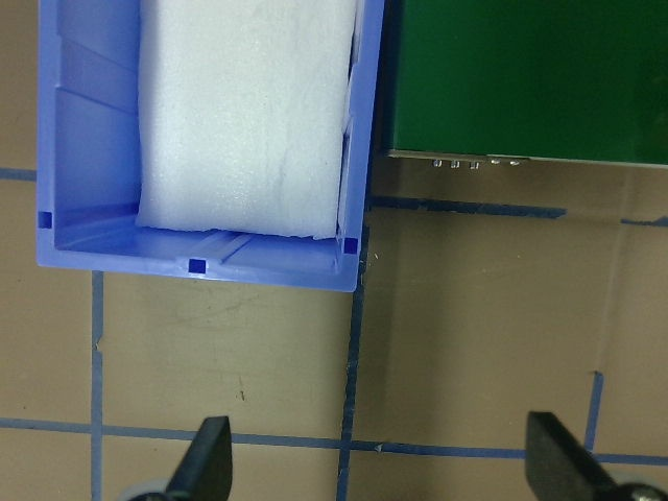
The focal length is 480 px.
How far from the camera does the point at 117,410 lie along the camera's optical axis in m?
0.462

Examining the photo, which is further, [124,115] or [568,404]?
[568,404]

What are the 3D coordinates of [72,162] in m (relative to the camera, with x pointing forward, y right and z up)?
(0.313, -0.171, 0.058)

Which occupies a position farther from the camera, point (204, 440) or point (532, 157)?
point (532, 157)

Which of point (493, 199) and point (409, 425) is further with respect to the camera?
point (409, 425)

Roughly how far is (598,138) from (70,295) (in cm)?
46.5

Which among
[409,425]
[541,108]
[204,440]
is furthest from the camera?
[409,425]

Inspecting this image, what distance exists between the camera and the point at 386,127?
1.204 feet

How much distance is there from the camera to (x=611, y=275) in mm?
454

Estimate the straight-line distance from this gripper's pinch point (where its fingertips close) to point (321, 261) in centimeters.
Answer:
18.9

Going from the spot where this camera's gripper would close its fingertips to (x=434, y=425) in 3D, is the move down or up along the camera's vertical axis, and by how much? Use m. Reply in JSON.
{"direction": "down", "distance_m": 0.111}

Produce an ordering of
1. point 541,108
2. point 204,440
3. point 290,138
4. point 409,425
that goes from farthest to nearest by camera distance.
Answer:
1. point 409,425
2. point 290,138
3. point 541,108
4. point 204,440

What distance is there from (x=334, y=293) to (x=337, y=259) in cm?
13.0

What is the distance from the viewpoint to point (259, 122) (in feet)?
1.297

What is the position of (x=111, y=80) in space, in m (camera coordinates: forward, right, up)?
(0.352, -0.164, 0.125)

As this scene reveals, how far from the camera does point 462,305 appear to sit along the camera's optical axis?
0.454m

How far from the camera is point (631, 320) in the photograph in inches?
18.17

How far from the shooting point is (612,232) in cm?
44.8

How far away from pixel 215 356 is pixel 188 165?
179mm

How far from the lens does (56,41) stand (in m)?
0.288

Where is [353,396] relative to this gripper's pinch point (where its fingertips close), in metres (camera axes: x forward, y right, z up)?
(0.305, 0.003, -0.081)

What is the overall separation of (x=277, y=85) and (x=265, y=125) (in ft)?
0.111

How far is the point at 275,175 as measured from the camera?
1.318ft

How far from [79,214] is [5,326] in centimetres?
20.3

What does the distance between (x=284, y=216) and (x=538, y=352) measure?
10.78 inches

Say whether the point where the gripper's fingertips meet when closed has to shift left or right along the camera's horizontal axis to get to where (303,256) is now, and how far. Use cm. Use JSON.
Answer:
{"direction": "left", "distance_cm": 3.7}

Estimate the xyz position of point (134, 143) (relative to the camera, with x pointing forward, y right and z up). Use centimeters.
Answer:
(39.3, -16.5, 8.9)
